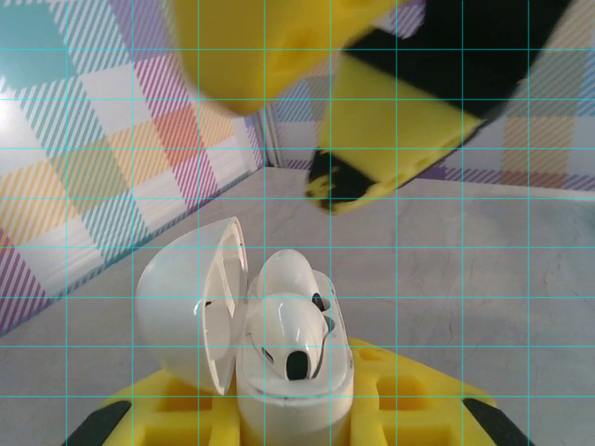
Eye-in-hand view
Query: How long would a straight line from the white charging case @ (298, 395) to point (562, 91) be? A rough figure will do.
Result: 627 millimeters
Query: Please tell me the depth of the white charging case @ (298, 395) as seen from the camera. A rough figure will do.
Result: 53 millimeters
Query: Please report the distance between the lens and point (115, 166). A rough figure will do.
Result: 564 millimeters
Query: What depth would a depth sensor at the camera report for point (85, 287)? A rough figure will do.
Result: 502 millimeters
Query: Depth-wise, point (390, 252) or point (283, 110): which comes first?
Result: point (390, 252)
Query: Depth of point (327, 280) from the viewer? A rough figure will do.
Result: 86 millimeters
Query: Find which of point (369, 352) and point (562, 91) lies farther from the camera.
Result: point (562, 91)
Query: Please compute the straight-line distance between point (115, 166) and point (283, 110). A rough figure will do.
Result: 374 millimeters
